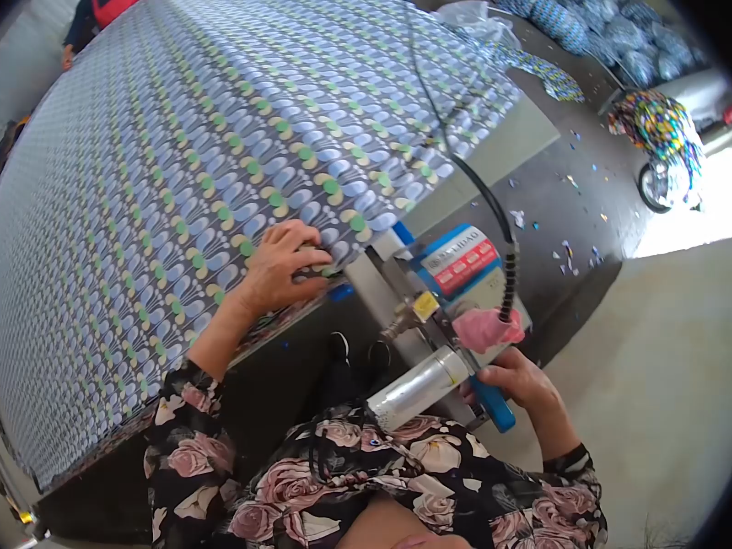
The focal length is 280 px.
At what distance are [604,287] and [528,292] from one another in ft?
1.87

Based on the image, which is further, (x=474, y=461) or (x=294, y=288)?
(x=294, y=288)

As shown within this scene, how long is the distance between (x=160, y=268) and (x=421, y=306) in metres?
0.41

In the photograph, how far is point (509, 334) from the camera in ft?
0.63

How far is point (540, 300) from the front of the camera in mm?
1224

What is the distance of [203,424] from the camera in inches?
10.39

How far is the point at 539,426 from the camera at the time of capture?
28.6 cm

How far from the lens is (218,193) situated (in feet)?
1.29

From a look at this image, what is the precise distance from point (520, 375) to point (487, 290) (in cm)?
12.1

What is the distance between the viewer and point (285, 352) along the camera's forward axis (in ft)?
4.08

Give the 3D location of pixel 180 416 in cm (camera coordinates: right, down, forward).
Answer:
(-21.7, 16.8, 24.7)

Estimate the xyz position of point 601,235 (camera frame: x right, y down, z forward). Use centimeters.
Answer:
(146.3, -25.6, 126.3)

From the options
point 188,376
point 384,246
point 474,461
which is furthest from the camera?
point 384,246

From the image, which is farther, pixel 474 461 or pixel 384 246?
pixel 384 246

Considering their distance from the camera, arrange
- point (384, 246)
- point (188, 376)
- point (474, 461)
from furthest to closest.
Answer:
point (384, 246), point (188, 376), point (474, 461)

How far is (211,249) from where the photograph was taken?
0.38 m

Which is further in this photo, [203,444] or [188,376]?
[188,376]

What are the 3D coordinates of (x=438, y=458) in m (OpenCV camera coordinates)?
(0.076, 0.180, 0.228)

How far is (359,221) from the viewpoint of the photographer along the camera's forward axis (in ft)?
1.27

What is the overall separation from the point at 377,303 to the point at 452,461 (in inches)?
9.01

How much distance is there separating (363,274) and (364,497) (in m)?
0.28

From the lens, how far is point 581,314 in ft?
3.76

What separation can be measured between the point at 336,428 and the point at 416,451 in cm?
8.6
